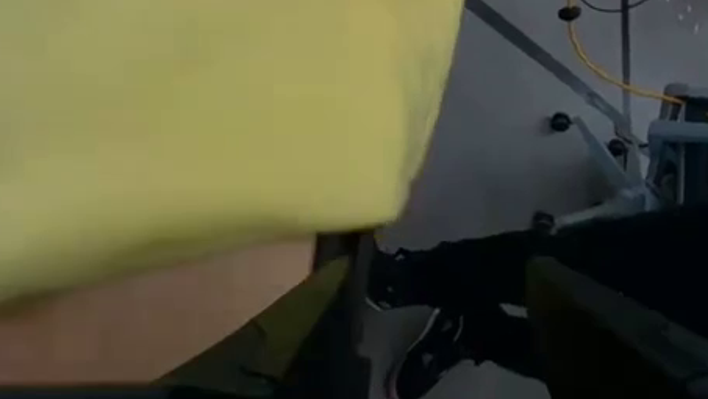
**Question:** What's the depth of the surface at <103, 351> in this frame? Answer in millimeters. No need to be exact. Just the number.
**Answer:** 113

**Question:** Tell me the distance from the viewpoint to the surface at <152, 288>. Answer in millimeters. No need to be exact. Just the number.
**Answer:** 121

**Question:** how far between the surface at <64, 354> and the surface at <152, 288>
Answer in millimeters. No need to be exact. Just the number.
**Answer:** 21

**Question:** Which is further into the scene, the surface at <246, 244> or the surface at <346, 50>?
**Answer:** surface at <346, 50>

